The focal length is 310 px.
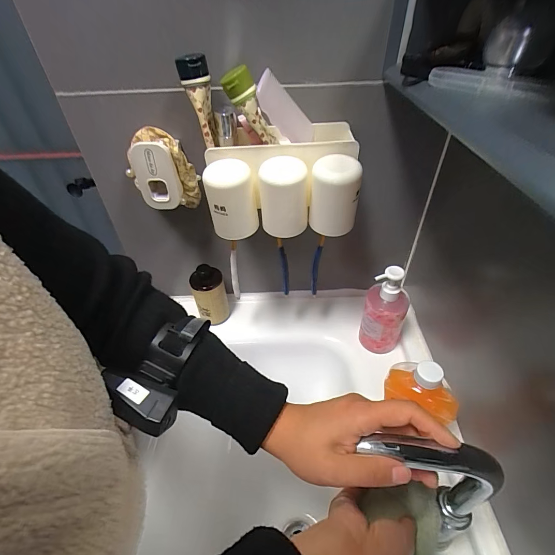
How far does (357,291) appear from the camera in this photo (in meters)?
0.683

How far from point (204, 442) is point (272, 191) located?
0.389 m

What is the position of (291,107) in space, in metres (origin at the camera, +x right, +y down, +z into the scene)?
(0.019, -0.225, 0.413)

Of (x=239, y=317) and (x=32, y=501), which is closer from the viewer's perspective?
(x=32, y=501)

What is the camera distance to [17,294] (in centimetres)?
17.9

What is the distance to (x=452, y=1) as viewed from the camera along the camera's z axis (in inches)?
13.12

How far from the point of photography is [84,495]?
18.2cm

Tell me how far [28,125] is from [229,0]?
55.1 centimetres

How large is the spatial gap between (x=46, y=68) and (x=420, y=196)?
0.596 m

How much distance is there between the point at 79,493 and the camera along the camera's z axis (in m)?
0.179

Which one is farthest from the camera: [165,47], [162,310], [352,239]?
[352,239]

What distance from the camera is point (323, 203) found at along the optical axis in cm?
39.9

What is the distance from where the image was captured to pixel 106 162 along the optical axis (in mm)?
509

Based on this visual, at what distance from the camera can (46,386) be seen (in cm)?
19.2

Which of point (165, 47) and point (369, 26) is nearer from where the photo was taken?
point (369, 26)

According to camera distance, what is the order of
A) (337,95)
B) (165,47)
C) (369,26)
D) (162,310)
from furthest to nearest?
1. (337,95)
2. (165,47)
3. (369,26)
4. (162,310)

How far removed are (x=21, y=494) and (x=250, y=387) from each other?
0.585 ft

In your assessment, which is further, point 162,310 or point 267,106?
point 267,106

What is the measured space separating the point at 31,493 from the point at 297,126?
45.6 centimetres

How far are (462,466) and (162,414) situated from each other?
23.6cm

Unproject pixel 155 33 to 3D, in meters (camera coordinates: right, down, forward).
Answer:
(-0.162, -0.324, 0.415)

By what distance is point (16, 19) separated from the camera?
54.3 cm

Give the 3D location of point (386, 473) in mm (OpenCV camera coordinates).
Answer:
(80, 144, 228)
